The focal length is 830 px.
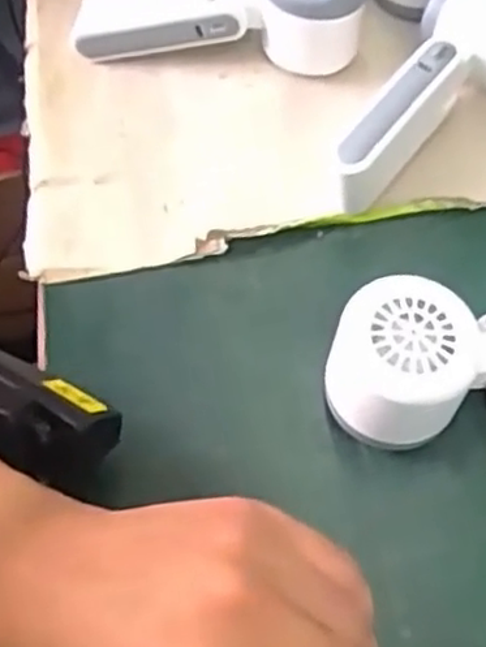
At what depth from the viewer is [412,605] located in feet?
1.099

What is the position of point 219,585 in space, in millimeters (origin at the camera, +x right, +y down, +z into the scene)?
(-6, 74, 246)

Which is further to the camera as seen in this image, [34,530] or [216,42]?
[216,42]

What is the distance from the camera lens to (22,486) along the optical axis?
0.297 m

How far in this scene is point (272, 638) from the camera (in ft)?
0.799

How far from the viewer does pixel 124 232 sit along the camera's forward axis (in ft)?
1.395

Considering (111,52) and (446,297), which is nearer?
(446,297)

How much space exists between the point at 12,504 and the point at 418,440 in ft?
0.520

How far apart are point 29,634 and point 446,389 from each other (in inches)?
6.37

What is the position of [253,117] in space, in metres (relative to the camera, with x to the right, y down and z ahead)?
(0.006, -0.115, 0.456)

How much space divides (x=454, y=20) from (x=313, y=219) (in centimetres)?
13.5

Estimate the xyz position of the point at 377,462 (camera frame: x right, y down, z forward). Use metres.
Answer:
(0.058, 0.059, 0.357)

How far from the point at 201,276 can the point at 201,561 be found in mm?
189

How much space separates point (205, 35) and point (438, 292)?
0.228m

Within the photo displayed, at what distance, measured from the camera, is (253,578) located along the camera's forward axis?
250 millimetres

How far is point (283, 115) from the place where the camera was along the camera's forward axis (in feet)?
1.489

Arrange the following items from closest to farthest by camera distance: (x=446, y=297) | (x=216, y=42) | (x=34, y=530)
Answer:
1. (x=34, y=530)
2. (x=446, y=297)
3. (x=216, y=42)

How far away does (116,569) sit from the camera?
0.851ft

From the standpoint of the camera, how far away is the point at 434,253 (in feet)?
1.362

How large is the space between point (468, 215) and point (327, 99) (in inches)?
4.14

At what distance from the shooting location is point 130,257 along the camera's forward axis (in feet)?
1.379

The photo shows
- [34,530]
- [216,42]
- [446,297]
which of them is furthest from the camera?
[216,42]
